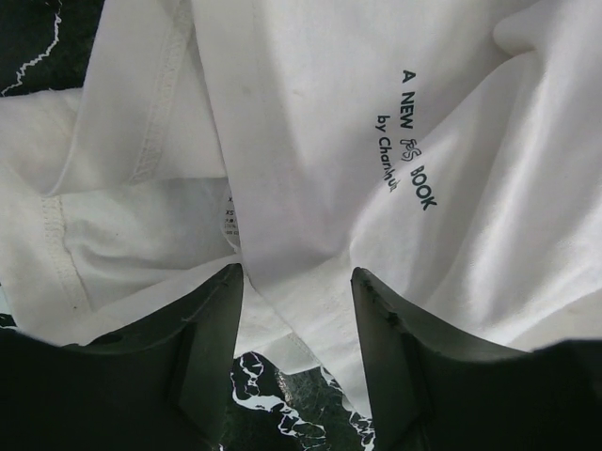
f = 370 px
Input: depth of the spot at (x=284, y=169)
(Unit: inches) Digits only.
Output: 5.6
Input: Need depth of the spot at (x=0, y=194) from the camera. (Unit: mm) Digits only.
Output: 135
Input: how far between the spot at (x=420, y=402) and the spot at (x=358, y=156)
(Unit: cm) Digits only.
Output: 10.1
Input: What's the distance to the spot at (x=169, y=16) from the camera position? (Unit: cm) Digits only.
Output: 11.9
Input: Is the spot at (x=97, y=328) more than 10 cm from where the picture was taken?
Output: Yes.
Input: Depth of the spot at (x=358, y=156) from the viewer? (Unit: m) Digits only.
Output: 0.147
